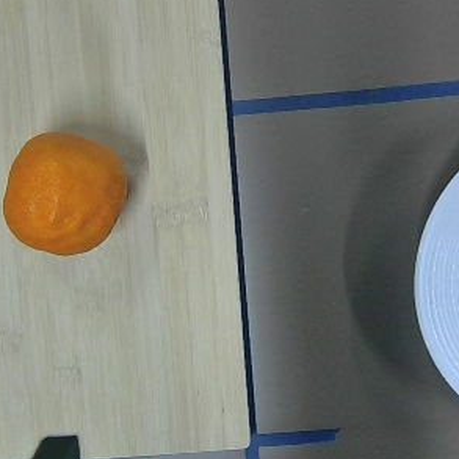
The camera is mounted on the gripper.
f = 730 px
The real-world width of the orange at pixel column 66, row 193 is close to 3 inches.
